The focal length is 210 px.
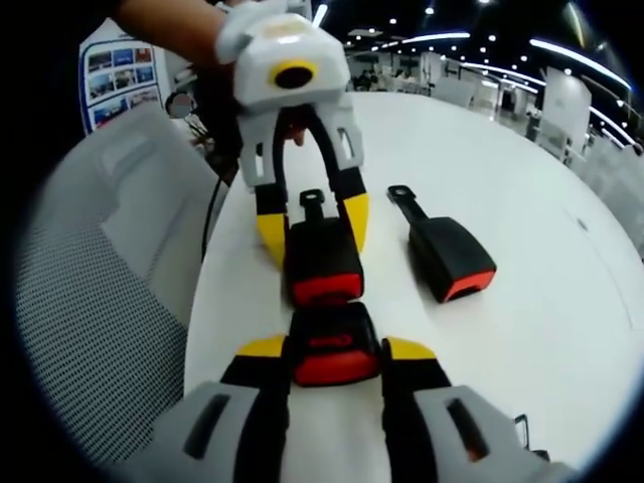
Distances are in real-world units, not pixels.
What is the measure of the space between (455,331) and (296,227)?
0.147 metres

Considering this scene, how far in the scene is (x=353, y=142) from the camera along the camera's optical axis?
0.149 meters

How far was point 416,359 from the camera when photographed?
0.262 ft

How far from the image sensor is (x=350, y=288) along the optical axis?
0.130 metres

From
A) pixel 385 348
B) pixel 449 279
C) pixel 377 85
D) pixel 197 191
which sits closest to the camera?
pixel 385 348

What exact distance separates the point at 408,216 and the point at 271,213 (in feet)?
0.441

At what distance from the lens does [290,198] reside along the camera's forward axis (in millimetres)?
250

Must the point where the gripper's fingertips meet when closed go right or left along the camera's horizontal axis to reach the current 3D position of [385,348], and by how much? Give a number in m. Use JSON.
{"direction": "right", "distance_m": 0.026}

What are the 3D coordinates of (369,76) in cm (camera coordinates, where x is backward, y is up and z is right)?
(-409.6, 437.6, 102.4)

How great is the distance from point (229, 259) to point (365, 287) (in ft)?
0.418

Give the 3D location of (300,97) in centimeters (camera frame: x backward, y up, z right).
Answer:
(-11.3, 9.9, -1.9)

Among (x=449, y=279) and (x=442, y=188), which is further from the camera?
(x=442, y=188)

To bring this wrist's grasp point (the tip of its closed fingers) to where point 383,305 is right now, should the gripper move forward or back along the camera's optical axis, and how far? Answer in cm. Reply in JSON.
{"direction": "forward", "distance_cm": 2.0}

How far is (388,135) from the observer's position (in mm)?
412

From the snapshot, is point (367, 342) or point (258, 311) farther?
point (258, 311)

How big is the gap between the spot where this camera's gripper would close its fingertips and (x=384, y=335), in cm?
3.3

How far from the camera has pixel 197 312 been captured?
0.485ft

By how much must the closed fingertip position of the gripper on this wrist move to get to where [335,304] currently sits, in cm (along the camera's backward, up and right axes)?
(-0.4, 2.6, 0.0)

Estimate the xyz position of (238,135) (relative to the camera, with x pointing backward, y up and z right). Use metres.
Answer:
(-0.140, 0.088, -0.071)

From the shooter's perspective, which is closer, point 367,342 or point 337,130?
point 367,342

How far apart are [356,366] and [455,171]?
325 mm

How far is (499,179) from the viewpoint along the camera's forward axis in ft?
0.903

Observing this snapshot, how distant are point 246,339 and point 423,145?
17.23 inches

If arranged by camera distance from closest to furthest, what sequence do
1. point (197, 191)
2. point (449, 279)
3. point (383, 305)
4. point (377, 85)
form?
point (449, 279) → point (383, 305) → point (197, 191) → point (377, 85)

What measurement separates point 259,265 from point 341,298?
0.086 m

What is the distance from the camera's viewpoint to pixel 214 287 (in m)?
0.166

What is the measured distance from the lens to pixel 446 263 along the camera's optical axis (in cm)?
12.9
